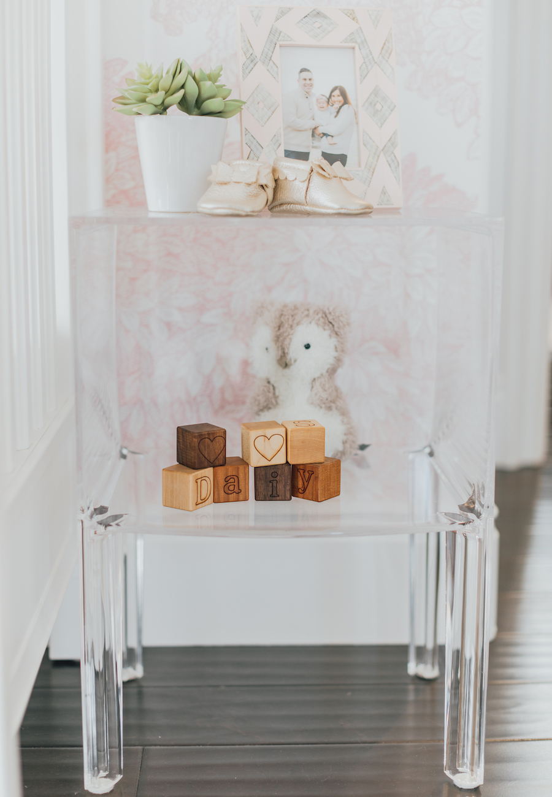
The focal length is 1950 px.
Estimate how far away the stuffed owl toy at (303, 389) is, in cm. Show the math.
Edge pixels: (319, 305), (326, 456)
Actual span ≈ 16.7 cm
Apparent span = sqrt((326 - 319)^2 + (456 - 305)^2) = 151 px
Distance from the camera = focal length * actual span / apparent span = 1950 * 16.7 / 151 = 215.7 cm
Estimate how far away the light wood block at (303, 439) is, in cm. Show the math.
Edge pixels: (302, 419), (302, 463)
Actual span ≈ 4.6 cm
Apparent span = 463 - 419 = 44 px
Distance from the camera = focal length * actual span / apparent span = 1950 * 4.6 / 44 = 203.9 cm
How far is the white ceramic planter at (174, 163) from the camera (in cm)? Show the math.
Edge pixels: (180, 116), (180, 212)
Actual span ≈ 9.9 cm
Apparent span = 212 - 116 = 96 px
Distance from the camera = focal length * actual span / apparent span = 1950 * 9.9 / 96 = 201.1 cm
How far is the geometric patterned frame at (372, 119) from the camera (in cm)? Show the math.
Edge pixels: (374, 10), (374, 207)
Actual span ≈ 21.7 cm
Apparent span = 207 - 10 = 197 px
Distance from the camera = focal length * actual span / apparent span = 1950 * 21.7 / 197 = 214.8 cm
